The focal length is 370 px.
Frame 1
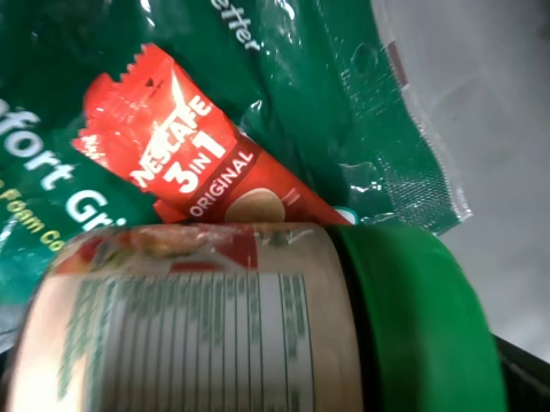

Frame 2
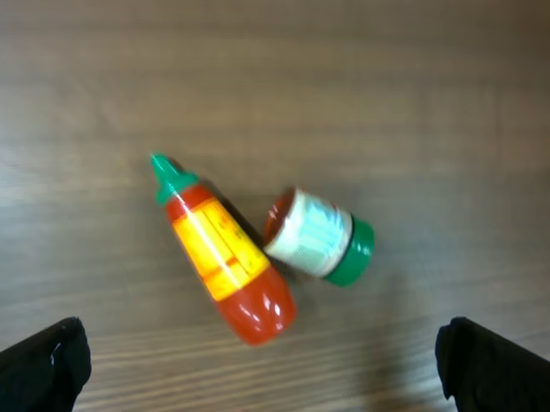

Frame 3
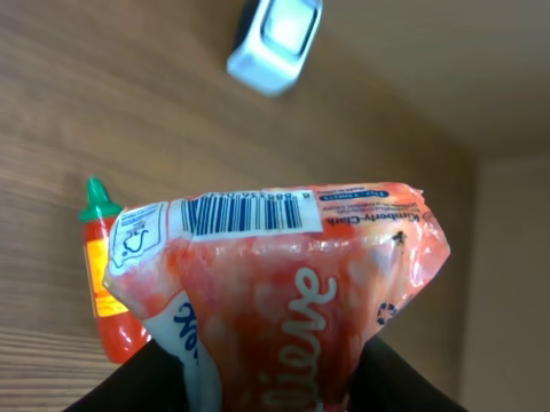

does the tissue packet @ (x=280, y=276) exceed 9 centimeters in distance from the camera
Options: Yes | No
No
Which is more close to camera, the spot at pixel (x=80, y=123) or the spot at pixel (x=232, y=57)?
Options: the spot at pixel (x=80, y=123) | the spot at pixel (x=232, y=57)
the spot at pixel (x=80, y=123)
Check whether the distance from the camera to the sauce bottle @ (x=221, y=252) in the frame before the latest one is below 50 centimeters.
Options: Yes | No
Yes
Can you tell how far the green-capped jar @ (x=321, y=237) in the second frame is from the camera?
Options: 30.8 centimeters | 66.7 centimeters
30.8 centimeters
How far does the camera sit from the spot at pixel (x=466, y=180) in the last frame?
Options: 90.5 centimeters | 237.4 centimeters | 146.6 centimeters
90.5 centimeters
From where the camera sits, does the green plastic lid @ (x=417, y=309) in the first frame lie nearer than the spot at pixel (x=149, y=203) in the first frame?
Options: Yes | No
Yes
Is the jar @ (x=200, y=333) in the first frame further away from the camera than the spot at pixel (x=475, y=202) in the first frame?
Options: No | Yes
No
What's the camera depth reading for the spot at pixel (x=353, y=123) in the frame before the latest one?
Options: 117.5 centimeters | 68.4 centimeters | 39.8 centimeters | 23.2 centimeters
39.8 centimeters
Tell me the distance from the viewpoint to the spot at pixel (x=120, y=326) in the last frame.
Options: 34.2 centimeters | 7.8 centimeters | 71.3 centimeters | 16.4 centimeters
34.2 centimeters
